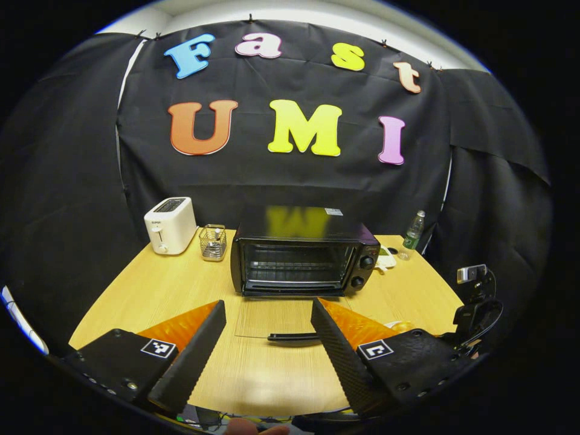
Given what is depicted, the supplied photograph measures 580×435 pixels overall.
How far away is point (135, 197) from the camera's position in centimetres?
67.4

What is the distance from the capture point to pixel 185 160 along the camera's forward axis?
68.7 cm

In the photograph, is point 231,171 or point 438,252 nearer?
point 231,171

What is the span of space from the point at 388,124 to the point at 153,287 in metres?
1.162

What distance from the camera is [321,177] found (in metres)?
0.822

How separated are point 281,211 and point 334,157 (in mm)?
464

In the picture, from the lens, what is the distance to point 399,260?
1.989 ft

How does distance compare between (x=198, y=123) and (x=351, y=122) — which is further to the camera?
(x=351, y=122)

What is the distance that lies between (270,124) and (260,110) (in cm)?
8.5

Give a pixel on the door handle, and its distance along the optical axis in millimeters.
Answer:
(292, 336), 291 millimeters

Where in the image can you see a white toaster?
[169,225]

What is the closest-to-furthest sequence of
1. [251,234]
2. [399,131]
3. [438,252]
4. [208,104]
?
1. [251,234]
2. [208,104]
3. [399,131]
4. [438,252]

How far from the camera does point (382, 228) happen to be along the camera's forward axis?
921mm

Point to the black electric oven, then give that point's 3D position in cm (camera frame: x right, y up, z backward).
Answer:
(306,260), at (4.5, -12.9, -49.7)

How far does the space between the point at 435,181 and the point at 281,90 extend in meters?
0.915

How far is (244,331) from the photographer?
0.318m

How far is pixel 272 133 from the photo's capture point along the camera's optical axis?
732 mm

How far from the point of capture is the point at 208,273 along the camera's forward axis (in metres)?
0.474

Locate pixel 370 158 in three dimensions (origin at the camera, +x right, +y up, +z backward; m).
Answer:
(0.380, 0.314, -0.815)

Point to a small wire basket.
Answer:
(213,241)

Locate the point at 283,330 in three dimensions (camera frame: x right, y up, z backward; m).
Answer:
(-0.008, -0.263, -0.333)
